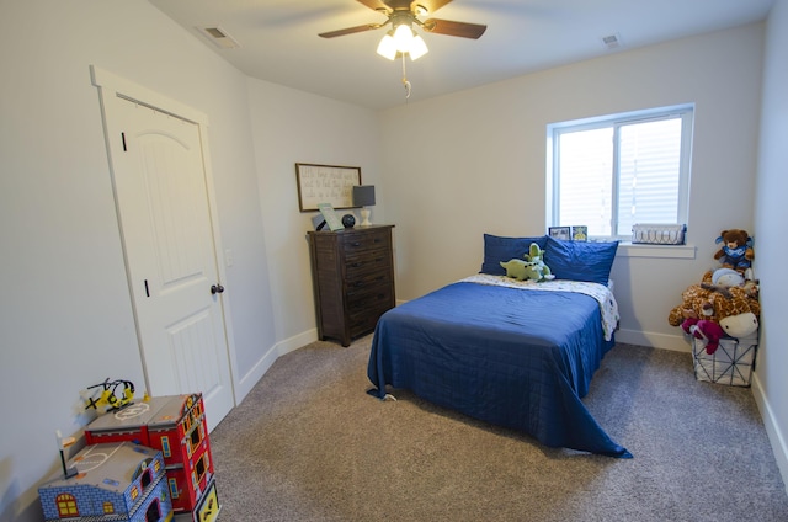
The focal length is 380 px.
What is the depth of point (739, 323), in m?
2.47
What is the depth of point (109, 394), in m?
1.62
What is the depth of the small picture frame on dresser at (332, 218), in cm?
386.1
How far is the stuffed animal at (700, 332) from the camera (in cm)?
260.6
